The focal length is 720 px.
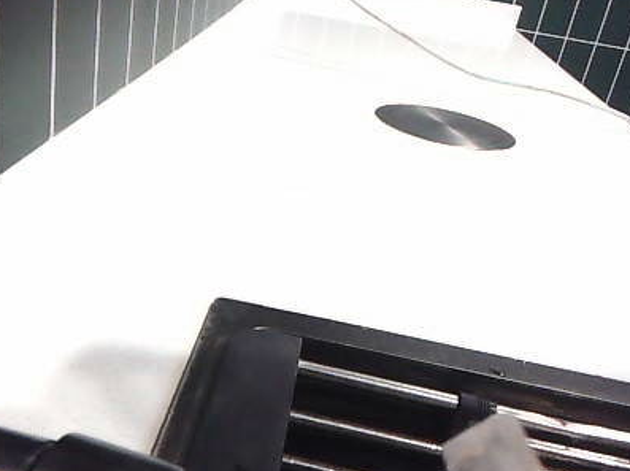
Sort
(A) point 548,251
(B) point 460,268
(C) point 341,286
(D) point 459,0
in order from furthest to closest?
(D) point 459,0
(A) point 548,251
(B) point 460,268
(C) point 341,286

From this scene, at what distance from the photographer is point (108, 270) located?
0.421 meters

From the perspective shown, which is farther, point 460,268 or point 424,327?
point 460,268

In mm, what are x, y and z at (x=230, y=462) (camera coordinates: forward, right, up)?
(289, -34, -92)

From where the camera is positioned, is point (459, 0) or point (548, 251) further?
point (459, 0)

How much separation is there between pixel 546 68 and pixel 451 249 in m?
0.936

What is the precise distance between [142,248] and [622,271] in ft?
1.194

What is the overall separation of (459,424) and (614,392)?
0.295 ft

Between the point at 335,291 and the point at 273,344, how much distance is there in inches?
3.62

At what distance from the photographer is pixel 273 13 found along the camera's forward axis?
1.288 metres

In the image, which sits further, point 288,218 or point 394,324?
point 288,218

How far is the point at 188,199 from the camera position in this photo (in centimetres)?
54.2

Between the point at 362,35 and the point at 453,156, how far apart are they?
1.903ft

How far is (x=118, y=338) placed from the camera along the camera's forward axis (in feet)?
1.186

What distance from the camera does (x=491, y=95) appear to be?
1087mm

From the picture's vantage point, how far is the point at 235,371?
345 mm

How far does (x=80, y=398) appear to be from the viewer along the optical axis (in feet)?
1.035

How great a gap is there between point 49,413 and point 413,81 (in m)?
0.878

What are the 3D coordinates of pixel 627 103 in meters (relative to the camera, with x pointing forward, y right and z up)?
(1.939, 0.811, 0.343)

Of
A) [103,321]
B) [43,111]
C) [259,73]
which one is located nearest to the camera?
[103,321]

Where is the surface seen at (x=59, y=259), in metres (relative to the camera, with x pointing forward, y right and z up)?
(0.421, -0.152, -0.014)

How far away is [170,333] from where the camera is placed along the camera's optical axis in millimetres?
376

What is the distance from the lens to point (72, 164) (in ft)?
1.460
